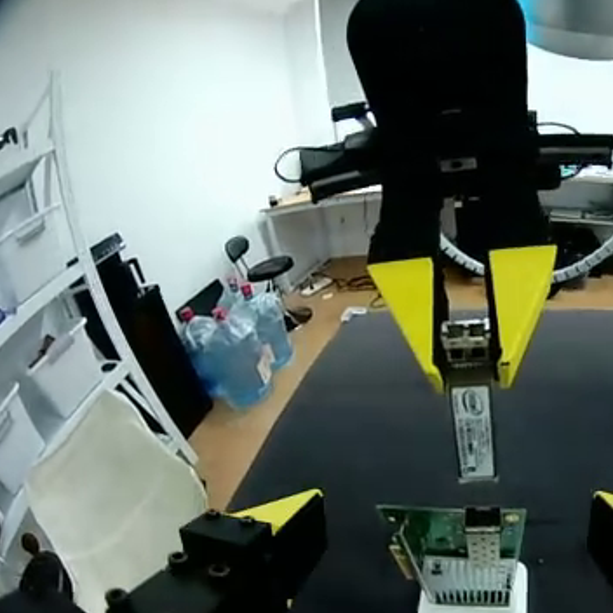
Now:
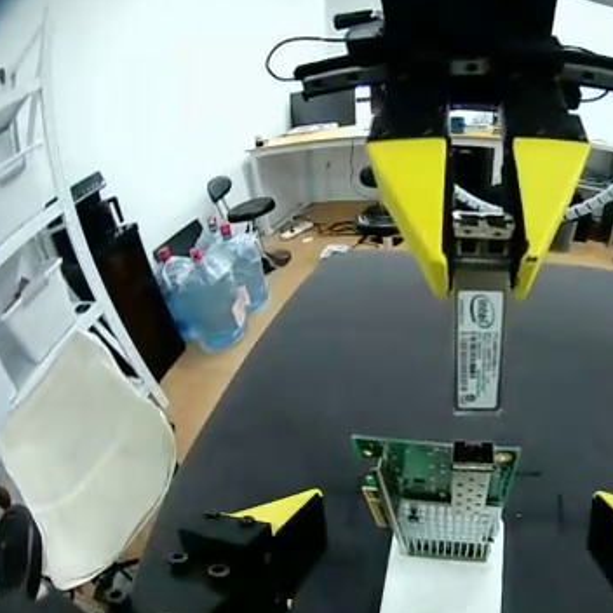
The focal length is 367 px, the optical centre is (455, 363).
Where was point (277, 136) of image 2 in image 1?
[290, 194]
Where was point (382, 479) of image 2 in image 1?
[405, 540]
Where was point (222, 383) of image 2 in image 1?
[251, 440]
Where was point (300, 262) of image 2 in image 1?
[321, 319]
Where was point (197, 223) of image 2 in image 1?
[218, 283]
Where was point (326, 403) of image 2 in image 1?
[354, 464]
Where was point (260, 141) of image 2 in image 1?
[274, 201]
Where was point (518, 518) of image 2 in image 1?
[540, 563]
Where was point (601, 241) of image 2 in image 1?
out of view
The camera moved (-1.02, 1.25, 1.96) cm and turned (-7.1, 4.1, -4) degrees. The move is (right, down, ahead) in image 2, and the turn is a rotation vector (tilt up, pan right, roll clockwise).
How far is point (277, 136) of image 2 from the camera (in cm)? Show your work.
Same point in image 1: (290, 194)
Lens distortion: too large to triangulate
Depth by eye ≈ 220.1 cm
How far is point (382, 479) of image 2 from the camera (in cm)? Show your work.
Same point in image 1: (405, 540)
Lens distortion: too large to triangulate
Depth by eye ≈ 14.3 cm
